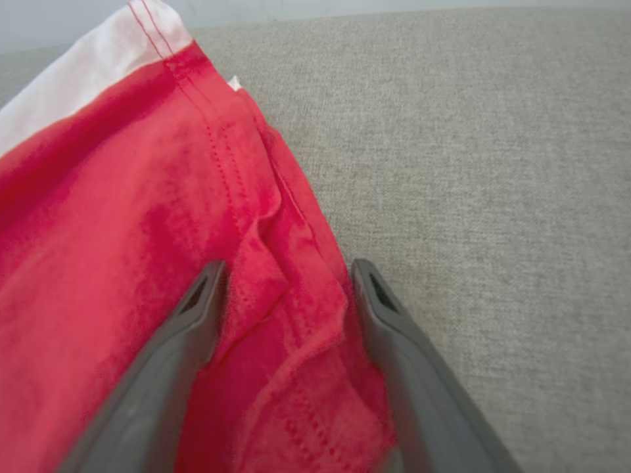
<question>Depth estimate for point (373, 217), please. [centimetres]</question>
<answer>roughly 10.3 cm</answer>
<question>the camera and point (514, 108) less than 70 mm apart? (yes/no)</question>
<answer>no</answer>
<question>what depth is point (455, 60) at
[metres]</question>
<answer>roughly 0.131 m</answer>
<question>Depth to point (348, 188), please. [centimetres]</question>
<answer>roughly 11.1 cm</answer>
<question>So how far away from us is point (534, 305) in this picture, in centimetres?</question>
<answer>roughly 8.4 cm</answer>
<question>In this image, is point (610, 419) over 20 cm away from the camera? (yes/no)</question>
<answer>no</answer>
